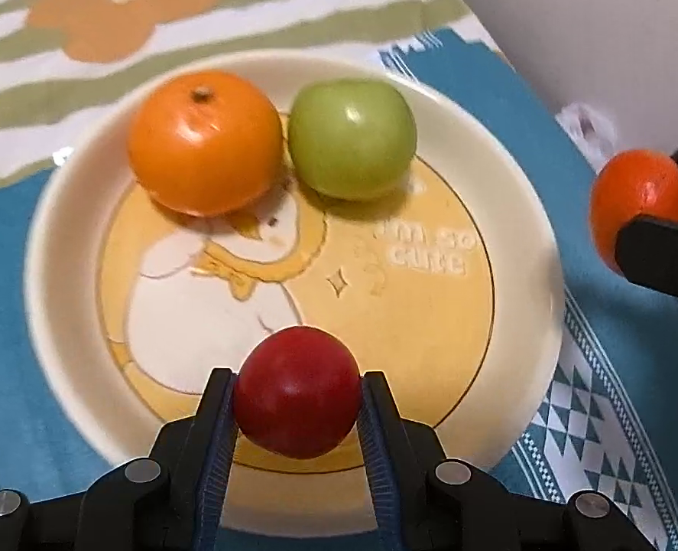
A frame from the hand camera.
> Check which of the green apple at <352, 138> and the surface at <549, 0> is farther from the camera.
Ranking the green apple at <352, 138> and the surface at <549, 0> by depth, the farther comes out as the surface at <549, 0>.
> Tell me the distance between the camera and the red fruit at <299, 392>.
Relative to the camera, the red fruit at <299, 392> sits at a depth of 0.104 metres.
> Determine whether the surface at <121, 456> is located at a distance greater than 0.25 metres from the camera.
no
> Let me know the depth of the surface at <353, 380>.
Looking through the camera, the surface at <353, 380> is about 0.114 metres away.
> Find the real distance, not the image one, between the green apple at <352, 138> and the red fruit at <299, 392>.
A straight line from the green apple at <352, 138> to the red fruit at <299, 392> would be 0.103 metres long.
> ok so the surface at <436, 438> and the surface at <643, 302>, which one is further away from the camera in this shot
Of the surface at <436, 438> and the surface at <643, 302>, the one with the larger depth is the surface at <643, 302>.
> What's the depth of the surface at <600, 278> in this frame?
The surface at <600, 278> is at a depth of 0.214 metres.
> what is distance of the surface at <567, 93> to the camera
The camera is separated from the surface at <567, 93> by 0.720 metres.
